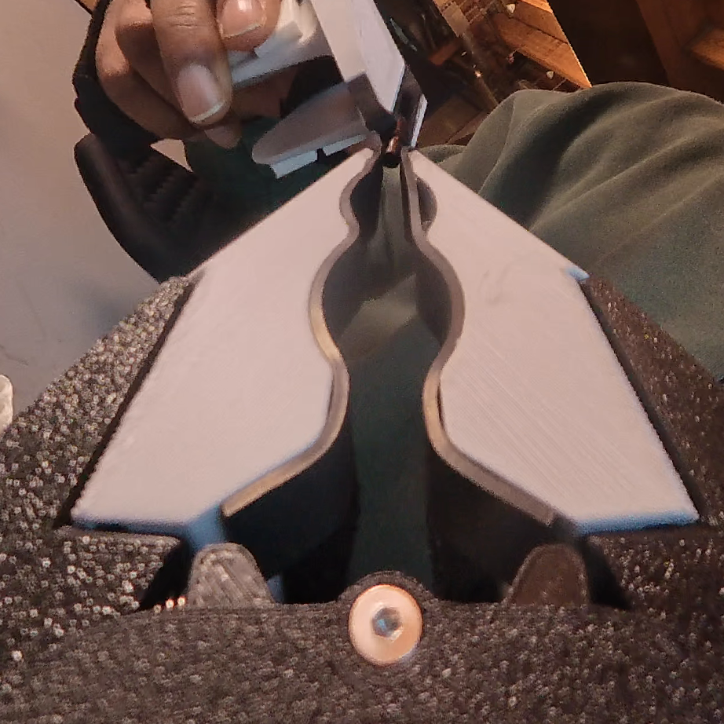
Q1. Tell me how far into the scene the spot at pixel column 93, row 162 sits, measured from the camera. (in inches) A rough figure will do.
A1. Depth: 13 in.

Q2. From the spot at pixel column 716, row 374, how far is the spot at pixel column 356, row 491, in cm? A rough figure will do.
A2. About 16 cm apart.

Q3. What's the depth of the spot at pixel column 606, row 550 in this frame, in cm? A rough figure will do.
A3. Its depth is about 7 cm.

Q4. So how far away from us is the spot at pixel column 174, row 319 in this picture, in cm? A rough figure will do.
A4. About 9 cm.

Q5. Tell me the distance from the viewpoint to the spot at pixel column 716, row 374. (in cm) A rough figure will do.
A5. The depth is 26 cm.

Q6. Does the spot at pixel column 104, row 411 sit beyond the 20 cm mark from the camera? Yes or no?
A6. no

